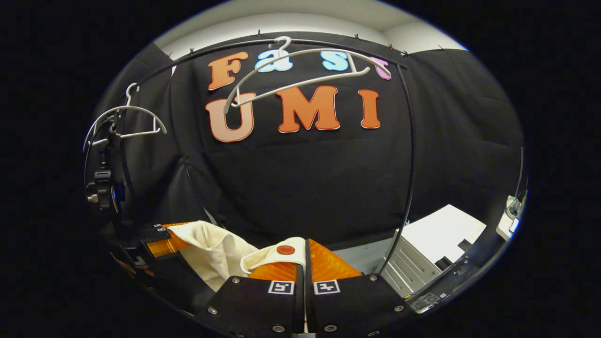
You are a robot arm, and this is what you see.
Operator: Compute the depth of point (277,108) in camera coordinates.
Robot: Point (277,108) sits about 81.8 centimeters away.
Operator: What's the distance to point (321,172) from the camera position?
Robot: 90.1 centimeters from the camera.
Operator: please estimate depth for point (249,197)
Robot: It's about 93.3 centimeters away.
Operator: Find the distance between point (334,207) and point (306,119).
Robot: 66.8 centimeters or so.
Operator: From the camera, how far is point (353,102)?
Robot: Roughly 86.2 centimeters from the viewpoint.
Operator: Estimate the distance from the camera to point (306,119).
Robot: It's about 85.6 centimeters away.
Operator: Let me know the depth of point (281,120).
Robot: Point (281,120) sits about 83.9 centimeters away.
Operator: How far back from the lens is point (334,207)?
Robot: Point (334,207) sits about 96.1 centimeters away.
